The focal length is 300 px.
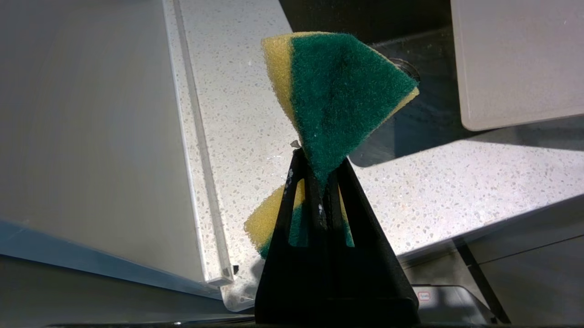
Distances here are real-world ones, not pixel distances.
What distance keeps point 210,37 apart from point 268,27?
0.09 metres

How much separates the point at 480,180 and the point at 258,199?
9.70 inches

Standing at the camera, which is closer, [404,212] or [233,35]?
[404,212]

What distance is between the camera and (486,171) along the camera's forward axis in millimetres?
328

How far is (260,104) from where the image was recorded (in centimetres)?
39.0

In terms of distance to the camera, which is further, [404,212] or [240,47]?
[240,47]

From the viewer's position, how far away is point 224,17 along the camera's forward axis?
18.55 inches

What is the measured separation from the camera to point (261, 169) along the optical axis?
1.156ft

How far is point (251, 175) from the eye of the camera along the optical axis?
13.74 inches

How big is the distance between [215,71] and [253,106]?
0.09m

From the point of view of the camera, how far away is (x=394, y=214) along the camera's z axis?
312 mm

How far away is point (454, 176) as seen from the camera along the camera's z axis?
32.7 centimetres

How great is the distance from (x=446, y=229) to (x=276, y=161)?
199mm

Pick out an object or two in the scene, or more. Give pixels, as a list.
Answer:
- green-and-yellow sponge (342,91)

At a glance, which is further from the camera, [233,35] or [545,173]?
[233,35]

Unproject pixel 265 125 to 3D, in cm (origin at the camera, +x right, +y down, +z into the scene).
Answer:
(-3.4, -5.4, 37.6)

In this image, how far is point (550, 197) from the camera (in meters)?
0.31

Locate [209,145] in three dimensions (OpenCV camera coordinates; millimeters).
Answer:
(-103, -29, 365)
